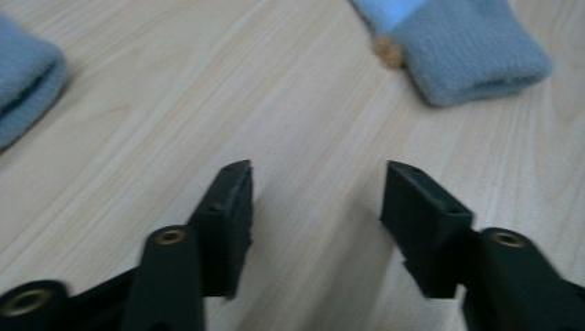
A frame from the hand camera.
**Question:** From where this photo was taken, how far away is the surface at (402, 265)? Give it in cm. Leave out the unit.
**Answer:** 10.3

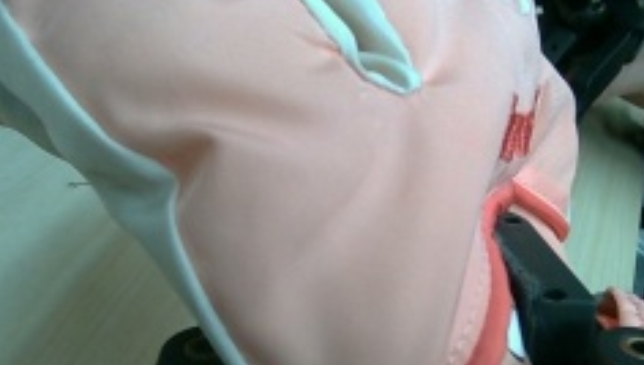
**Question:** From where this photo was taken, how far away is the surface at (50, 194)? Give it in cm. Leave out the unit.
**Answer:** 20.2

